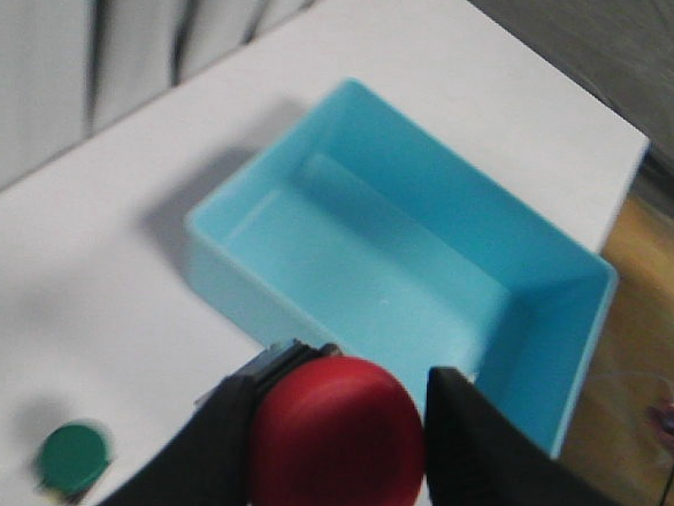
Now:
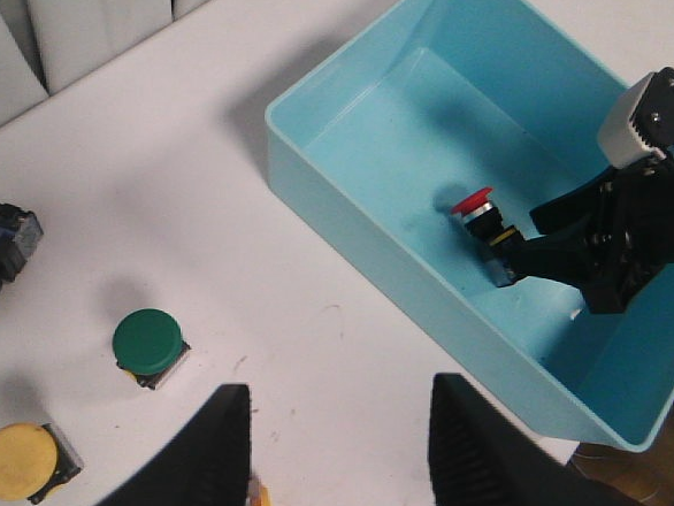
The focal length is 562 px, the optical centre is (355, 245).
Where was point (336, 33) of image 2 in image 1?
[242, 145]
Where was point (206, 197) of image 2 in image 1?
[126, 302]
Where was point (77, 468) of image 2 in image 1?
out of view
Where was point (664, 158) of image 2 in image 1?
moved
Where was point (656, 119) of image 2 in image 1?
moved
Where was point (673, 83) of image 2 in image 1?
moved
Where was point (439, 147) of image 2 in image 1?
[343, 239]
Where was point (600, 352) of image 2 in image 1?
[503, 409]
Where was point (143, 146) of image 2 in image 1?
[58, 258]
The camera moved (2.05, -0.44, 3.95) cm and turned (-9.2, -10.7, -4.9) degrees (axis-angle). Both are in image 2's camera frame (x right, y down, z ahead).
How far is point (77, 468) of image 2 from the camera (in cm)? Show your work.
Same point in image 1: out of view, so can't triangulate
Depth by eye: about 34.3 cm
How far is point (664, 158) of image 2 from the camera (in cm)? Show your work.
Same point in image 1: it moved, so can't triangulate
Depth by eye: about 30.2 cm
